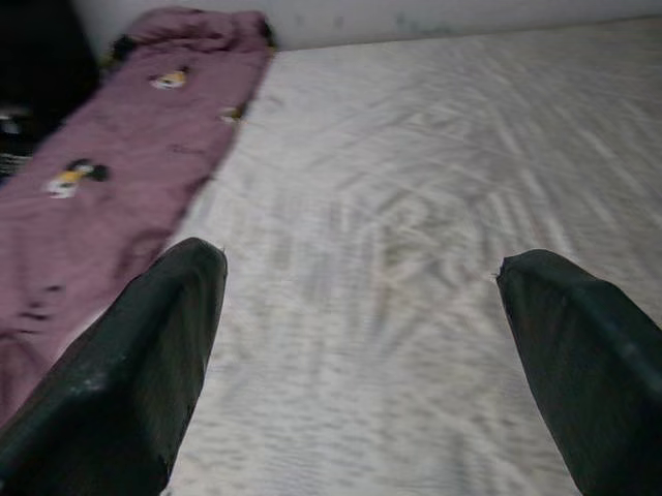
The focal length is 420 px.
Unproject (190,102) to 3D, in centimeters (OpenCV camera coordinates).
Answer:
(-33.8, -33.8, 100.7)

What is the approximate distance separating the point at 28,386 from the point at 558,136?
90.0 centimetres

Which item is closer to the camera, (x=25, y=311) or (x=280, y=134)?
(x=25, y=311)

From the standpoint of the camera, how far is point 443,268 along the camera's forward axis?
572 millimetres

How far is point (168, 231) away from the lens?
0.672 meters

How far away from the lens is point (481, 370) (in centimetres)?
45.6

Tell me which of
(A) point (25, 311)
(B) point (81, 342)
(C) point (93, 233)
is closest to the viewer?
(B) point (81, 342)

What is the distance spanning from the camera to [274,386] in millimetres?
468

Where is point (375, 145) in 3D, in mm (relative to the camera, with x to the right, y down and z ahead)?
(87, -195, 831)

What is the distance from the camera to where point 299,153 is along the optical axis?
838mm

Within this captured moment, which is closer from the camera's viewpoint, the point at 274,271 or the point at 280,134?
the point at 274,271

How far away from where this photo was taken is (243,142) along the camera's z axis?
89.8 cm

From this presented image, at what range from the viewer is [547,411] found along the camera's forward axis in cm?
8.5

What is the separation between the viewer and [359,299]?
54.7cm

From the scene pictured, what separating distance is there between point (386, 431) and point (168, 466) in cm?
38.7

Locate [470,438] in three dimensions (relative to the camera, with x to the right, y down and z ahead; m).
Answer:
(0.133, 0.187, 0.405)

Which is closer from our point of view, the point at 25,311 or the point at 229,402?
the point at 229,402

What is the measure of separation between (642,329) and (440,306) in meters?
0.473

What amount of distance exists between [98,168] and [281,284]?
1.677ft

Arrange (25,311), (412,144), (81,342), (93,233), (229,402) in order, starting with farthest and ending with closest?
(412,144), (93,233), (25,311), (229,402), (81,342)

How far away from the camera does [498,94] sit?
0.946 meters

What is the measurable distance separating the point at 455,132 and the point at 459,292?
1.383ft

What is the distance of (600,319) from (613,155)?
0.819m
